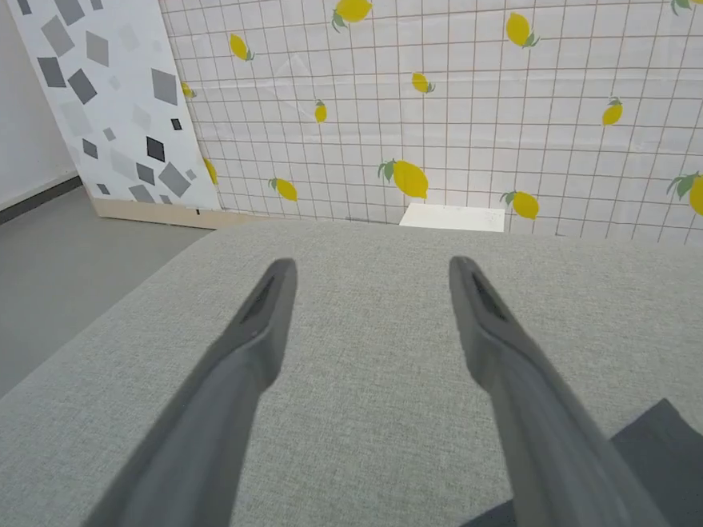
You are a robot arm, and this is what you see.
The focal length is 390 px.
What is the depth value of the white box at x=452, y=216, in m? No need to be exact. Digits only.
0.90

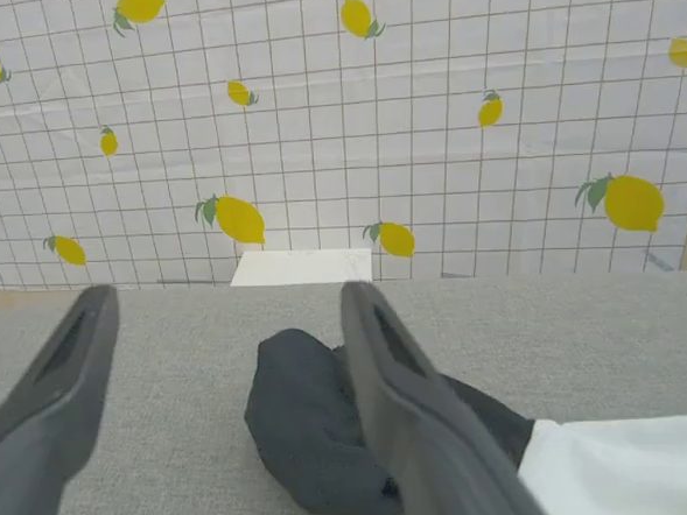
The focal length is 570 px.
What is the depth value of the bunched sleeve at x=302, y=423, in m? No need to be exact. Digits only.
0.27

